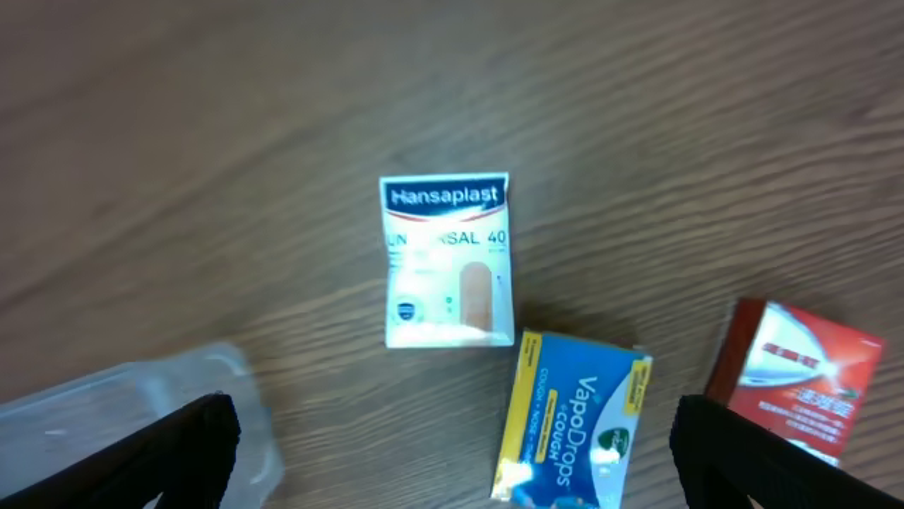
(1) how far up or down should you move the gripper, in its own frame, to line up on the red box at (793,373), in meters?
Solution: down by 0.107 m
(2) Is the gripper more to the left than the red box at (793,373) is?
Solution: yes
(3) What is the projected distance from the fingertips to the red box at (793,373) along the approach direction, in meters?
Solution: ~0.146 m
